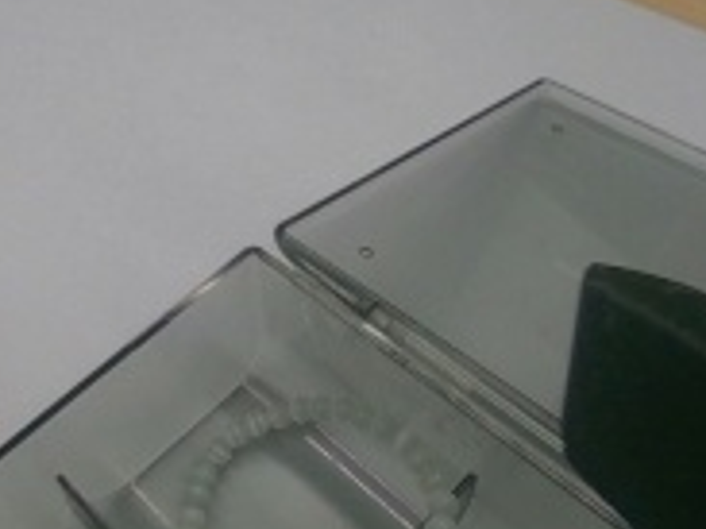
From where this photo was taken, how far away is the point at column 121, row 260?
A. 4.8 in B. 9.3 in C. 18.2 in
B
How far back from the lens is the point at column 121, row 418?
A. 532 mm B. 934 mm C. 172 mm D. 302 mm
C
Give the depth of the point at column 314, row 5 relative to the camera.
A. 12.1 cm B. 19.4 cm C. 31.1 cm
C
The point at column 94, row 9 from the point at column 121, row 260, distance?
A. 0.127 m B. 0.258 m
A
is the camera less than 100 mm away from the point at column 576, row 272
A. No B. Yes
A
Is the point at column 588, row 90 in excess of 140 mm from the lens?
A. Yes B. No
A
